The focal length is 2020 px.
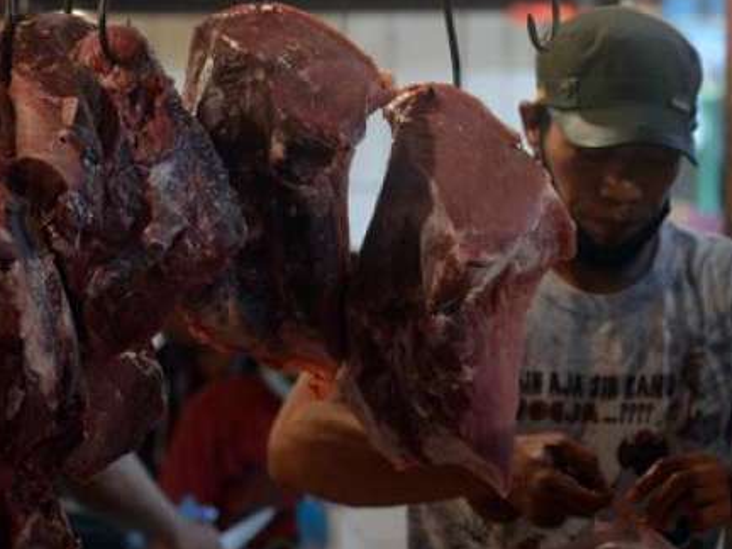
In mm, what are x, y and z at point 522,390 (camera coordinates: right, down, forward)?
(217, 161, 2796)

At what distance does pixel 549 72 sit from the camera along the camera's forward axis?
2767mm

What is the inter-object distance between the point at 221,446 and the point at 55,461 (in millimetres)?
4738

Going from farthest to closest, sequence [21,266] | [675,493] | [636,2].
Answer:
[636,2] → [675,493] → [21,266]

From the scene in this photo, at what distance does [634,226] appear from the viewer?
9.03 ft

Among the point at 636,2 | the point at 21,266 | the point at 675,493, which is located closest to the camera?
the point at 21,266

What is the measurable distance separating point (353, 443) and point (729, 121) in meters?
2.14

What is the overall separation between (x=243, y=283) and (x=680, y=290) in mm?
919

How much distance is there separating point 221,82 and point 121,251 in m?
0.25

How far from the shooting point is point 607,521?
2552 mm

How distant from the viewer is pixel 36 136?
192cm

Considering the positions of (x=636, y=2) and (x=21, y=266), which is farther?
(x=636, y=2)

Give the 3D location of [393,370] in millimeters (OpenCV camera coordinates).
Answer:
(29, 99, 2079)

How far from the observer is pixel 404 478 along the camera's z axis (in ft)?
8.55

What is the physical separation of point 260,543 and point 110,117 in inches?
167

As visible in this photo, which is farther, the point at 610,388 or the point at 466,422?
the point at 610,388

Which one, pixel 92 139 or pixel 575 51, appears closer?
pixel 92 139

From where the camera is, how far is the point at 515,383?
6.97ft

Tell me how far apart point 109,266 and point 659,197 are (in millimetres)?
1034

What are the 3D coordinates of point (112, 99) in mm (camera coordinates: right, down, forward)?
(-250, -173, 1990)

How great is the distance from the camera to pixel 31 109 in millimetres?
1944

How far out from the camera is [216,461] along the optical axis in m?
6.68

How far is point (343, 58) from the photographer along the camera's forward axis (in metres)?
2.14
